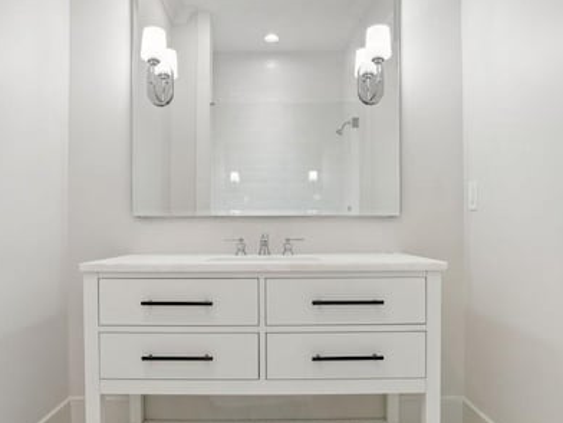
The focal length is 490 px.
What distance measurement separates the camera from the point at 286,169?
2.05 m

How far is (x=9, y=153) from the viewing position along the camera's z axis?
1.58m

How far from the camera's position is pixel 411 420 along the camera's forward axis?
2038 millimetres

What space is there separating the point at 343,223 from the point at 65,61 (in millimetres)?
1334

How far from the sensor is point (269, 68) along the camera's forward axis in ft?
6.79

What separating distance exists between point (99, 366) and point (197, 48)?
1.33 metres

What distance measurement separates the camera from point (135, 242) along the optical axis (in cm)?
203

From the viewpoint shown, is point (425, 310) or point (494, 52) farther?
point (494, 52)

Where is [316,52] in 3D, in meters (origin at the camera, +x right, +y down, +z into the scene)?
(0.15, -0.66, 2.07)

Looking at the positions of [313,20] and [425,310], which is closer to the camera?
[425,310]

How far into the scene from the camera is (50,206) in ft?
6.13

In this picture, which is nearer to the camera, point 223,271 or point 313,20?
point 223,271

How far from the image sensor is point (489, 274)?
183 cm

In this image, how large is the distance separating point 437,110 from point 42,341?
5.97ft

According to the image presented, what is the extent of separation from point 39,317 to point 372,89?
5.20 feet

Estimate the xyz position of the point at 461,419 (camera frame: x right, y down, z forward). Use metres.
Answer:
(0.75, 0.87, 2.03)

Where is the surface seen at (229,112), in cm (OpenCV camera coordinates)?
(-22, -41, 206)

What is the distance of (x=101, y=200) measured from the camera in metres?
2.03

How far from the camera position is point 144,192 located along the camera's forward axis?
2.03 metres

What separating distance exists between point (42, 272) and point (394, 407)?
4.86 feet

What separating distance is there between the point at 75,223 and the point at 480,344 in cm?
170
